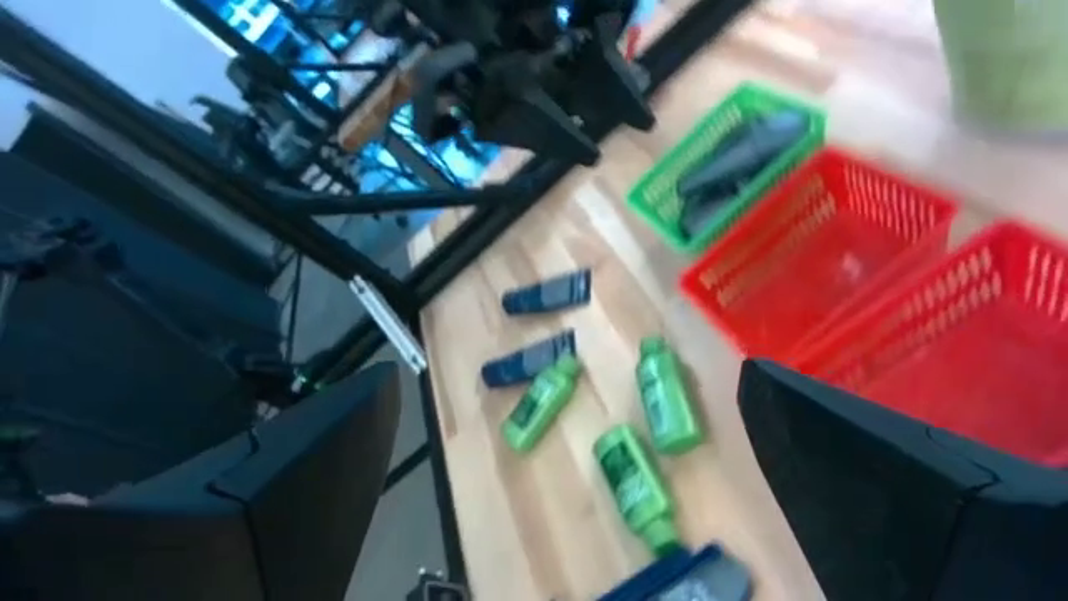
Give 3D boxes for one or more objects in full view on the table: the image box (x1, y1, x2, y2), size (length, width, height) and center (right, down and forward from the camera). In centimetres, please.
1. green bottle: [636, 336, 704, 454]; [9.5, 3.7, 2.7]; [10.6, 7.4, 43.3] cm
2. green bottle: [502, 356, 581, 452]; [9.6, 2.9, 2.6]; [1.1, 9.7, 50.9] cm

